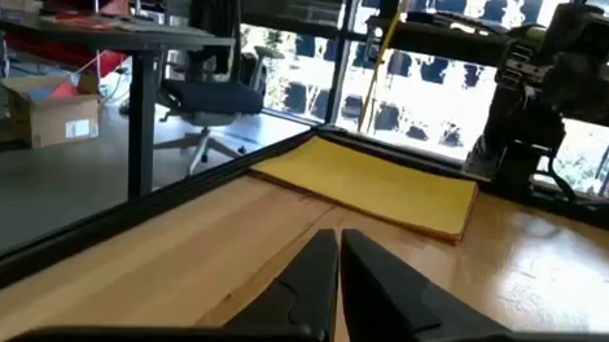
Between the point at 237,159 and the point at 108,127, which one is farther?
the point at 108,127

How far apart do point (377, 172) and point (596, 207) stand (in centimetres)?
34.4

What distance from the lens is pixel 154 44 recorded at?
1335 mm

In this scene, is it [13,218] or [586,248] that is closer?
[586,248]

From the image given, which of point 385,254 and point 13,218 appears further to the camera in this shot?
point 13,218

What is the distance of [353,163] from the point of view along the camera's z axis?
730mm

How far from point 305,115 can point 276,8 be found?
0.909m

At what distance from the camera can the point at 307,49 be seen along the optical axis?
3.350 m

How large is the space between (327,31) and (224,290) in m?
2.738

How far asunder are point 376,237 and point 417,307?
1.454 feet

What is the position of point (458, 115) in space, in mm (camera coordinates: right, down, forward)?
(1124, -403, 3087)

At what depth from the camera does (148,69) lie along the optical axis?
143.7 centimetres

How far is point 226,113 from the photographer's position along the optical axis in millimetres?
2450

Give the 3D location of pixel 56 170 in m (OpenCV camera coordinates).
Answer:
(-1.492, -0.004, 2.495)

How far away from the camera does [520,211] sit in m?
0.640

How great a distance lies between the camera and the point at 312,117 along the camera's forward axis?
349.3 centimetres

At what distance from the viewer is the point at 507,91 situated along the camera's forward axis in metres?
0.667

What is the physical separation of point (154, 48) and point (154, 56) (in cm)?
8.5

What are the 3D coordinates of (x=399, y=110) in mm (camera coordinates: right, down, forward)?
(730, -462, 3241)

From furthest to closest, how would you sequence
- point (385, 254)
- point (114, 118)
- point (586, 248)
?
1. point (114, 118)
2. point (586, 248)
3. point (385, 254)

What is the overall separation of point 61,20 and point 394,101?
2.392 metres

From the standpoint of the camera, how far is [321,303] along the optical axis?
6.6cm

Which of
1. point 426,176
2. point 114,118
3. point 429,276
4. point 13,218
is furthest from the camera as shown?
point 114,118
